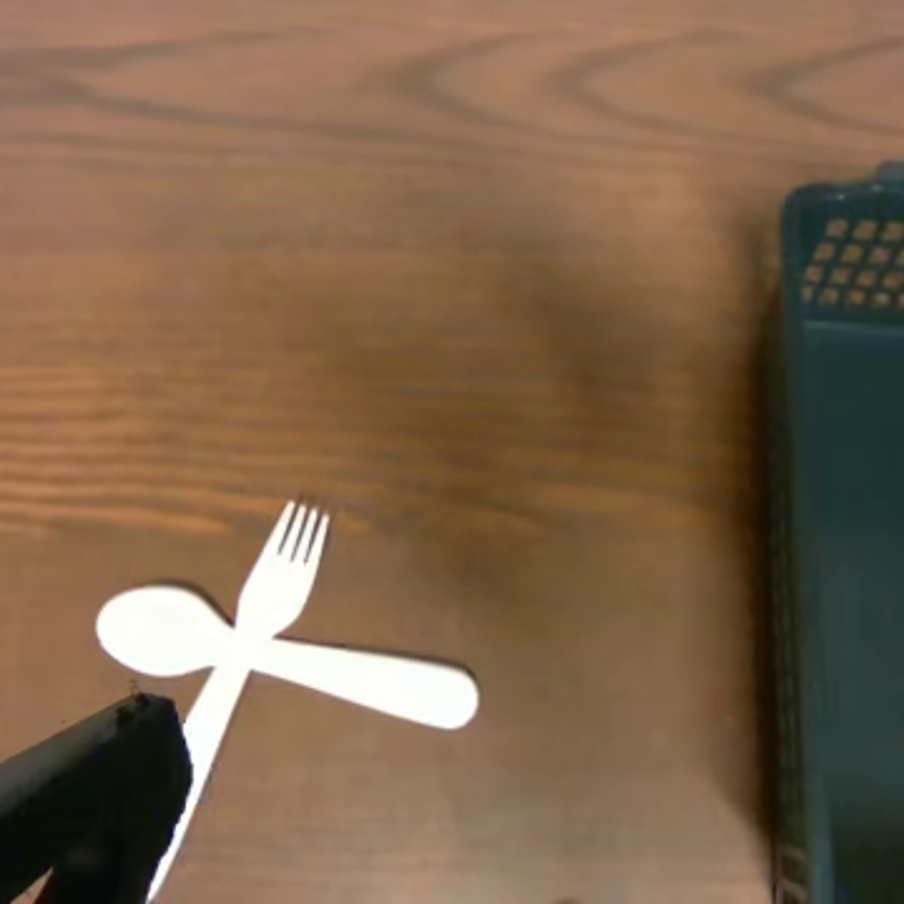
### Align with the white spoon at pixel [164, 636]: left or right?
left

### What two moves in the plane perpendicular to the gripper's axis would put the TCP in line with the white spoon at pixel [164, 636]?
0.159 meters to the left, then 0.142 meters down

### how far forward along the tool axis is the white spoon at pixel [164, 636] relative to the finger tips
around 0.195 meters

